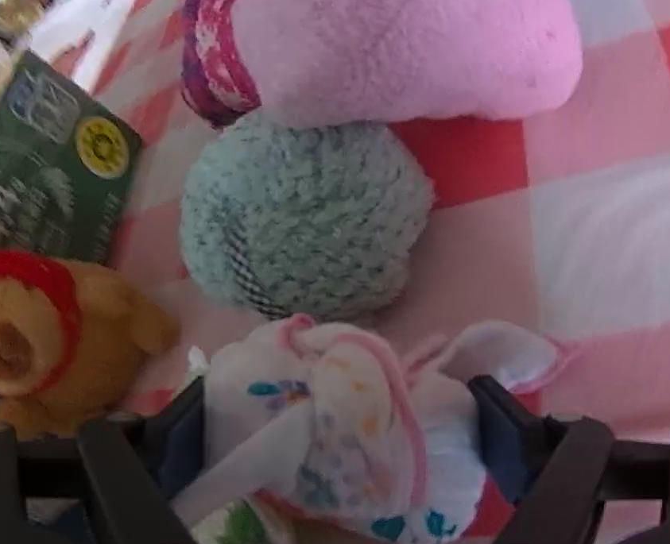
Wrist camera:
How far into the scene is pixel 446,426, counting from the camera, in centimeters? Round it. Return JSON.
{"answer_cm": 11}
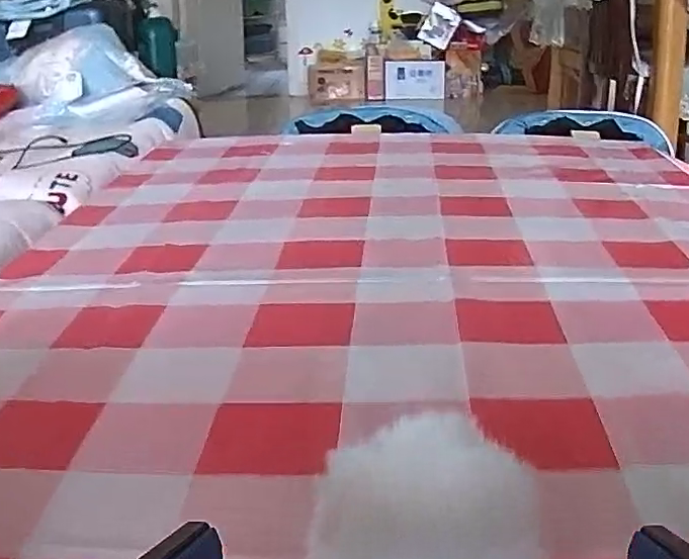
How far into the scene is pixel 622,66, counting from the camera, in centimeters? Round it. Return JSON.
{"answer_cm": 195}
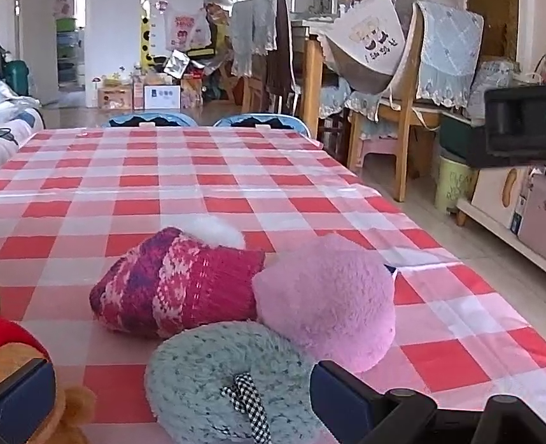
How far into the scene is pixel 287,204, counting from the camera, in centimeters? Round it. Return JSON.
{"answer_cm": 53}
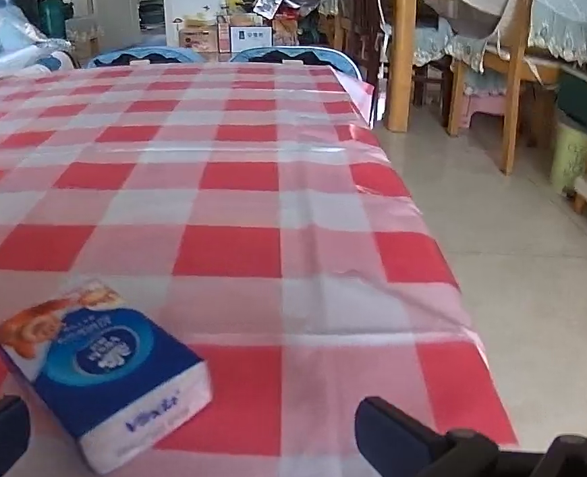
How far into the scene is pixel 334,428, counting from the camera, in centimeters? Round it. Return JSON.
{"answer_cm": 15}
